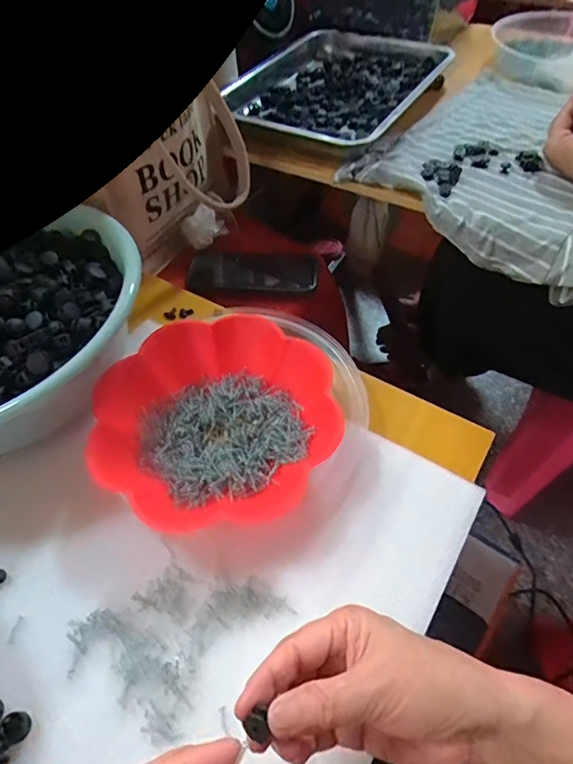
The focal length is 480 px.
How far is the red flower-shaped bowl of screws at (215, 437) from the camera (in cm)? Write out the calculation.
Edges: (90, 433), (345, 433)
Actual span ≈ 22.5 cm
Span in the image = 345 - 90 = 255 px
Depth = focal length · actual span / span in the image = 480 · 22.5 / 255 = 42.4 cm
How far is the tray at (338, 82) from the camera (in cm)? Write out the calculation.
Edges: (223, 95), (454, 55)
Actual span ≈ 36.2 cm
Span in the image = √((454 - 223)² + (95 - 55)²) = 234 px
Depth = focal length · actual span / span in the image = 480 · 36.2 / 234 = 74.3 cm
